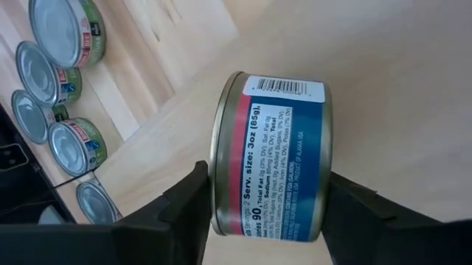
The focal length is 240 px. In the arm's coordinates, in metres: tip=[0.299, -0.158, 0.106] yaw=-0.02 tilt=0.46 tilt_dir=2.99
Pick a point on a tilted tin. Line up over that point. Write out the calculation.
Tilted tin: pixel (270, 159)
Spot straight below the gripper: (262, 174)
Offset right in the image ≈ 0.011 m
Offset up in the image ≈ 0.017 m
Image right, in the arm's axes = (cos(yaw), sin(yaw)) = (cos(-0.02), sin(-0.02)) = (1.000, -0.020)
Image up, in the arm's axes = (-sin(yaw), cos(yaw)) = (0.020, 1.000)
Move = offset right × image right + offset up × image up = 0.011 × (1.000, -0.020) + 0.017 × (0.020, 1.000) = (0.011, 0.017) m
Target = tip + move = (0.299, -0.158) + (0.011, 0.017) = (0.310, -0.141) m
Distance to move = √(0.011² + 0.017²) = 0.02025 m
Lined up before the move (within 0.02 m)? 0.02025 ≥ 0.02, so no
